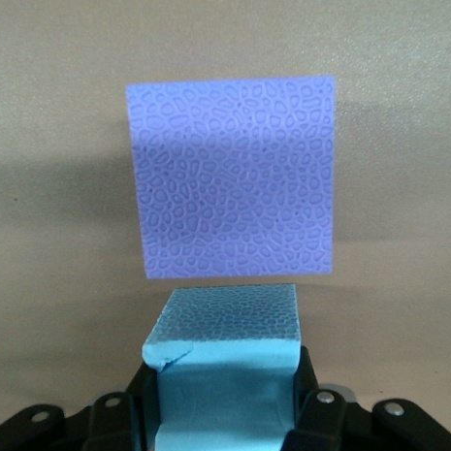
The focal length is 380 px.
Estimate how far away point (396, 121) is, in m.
0.160
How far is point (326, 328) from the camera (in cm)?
18.5
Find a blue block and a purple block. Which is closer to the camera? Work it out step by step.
Blue block: at (223, 344), depth ≈ 13.5 cm
Purple block: at (234, 155), depth ≈ 10.9 cm
Comparison: 10.9 < 13.5
Answer: purple block
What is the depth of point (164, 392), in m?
0.139
